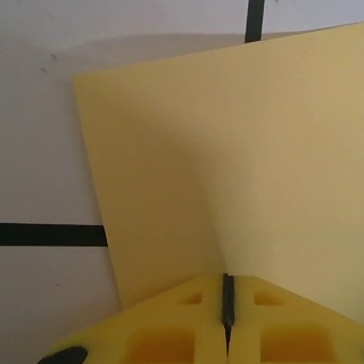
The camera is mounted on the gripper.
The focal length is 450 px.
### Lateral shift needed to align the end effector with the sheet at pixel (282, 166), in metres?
0.012 metres to the right

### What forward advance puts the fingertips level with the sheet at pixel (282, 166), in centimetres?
2.0 centimetres

